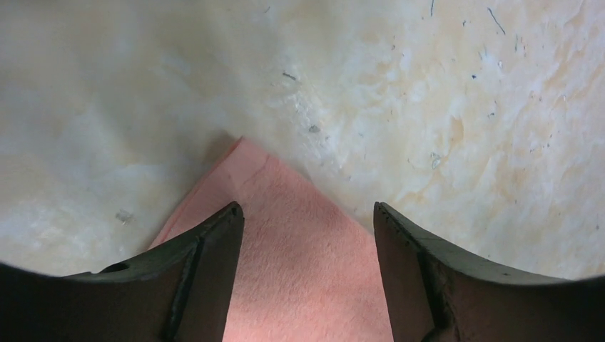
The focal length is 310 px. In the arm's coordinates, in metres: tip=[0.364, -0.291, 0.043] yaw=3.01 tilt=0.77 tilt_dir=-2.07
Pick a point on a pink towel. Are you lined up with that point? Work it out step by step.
Pink towel: pixel (307, 298)
Going straight down, the gripper lands at: (293, 198)
Error right in the picture ~ 0.010 m
Error up in the picture ~ -0.065 m
Picture right, in the arm's axes = (cos(yaw), sin(yaw)) = (cos(3.01), sin(3.01)) = (-0.991, 0.131)
Picture up, in the arm's axes = (-sin(yaw), cos(yaw)) = (-0.131, -0.991)
Move = error right * picture right + error up * picture up = 0.010 * (-0.991, 0.131) + (-0.065) * (-0.131, -0.991) = (-0.001, 0.066) m
Target = tip + move = (0.364, -0.291) + (-0.001, 0.066) = (0.363, -0.225) m
Length of the move = sqrt((-0.001)**2 + 0.066**2) = 0.066 m
Lined up (within 0.02 m)? 0.066 >= 0.02, so no
